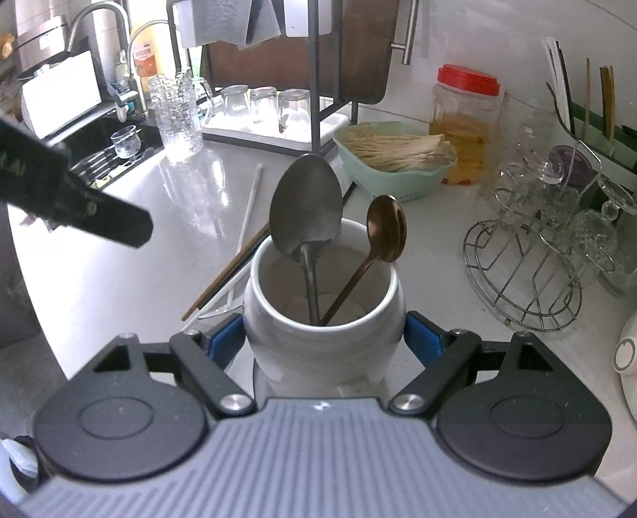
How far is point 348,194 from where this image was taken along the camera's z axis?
1.207 ft

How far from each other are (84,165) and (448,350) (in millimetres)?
809

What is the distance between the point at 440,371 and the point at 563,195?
272mm

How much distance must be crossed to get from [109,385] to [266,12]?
0.445 meters

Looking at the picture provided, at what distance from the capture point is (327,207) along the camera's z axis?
11.5 cm

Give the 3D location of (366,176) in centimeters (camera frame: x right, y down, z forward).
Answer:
(4.9, -7.6, 31.6)

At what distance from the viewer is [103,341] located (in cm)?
21.8

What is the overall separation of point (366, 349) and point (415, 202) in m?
0.294

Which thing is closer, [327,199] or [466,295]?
[327,199]

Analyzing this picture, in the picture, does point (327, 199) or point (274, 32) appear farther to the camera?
point (274, 32)

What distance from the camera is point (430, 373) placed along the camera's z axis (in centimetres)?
6.6

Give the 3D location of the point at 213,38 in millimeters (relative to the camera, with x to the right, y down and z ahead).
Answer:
(-176, -336, 368)

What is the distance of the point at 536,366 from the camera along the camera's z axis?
0.066 m

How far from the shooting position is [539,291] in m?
0.253

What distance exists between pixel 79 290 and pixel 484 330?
0.437 metres

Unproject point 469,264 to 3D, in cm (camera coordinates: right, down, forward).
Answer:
(15.3, 1.9, 27.9)

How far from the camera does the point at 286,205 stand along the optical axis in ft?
0.371

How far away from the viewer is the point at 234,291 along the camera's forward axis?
26.0 centimetres

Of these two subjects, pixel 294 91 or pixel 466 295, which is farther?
pixel 294 91

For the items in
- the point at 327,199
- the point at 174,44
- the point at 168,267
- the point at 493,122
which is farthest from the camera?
the point at 174,44

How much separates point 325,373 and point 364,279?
0.050m

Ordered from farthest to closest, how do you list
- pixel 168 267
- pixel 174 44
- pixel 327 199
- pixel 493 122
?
pixel 174 44 > pixel 493 122 > pixel 168 267 > pixel 327 199

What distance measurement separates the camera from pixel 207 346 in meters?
0.087
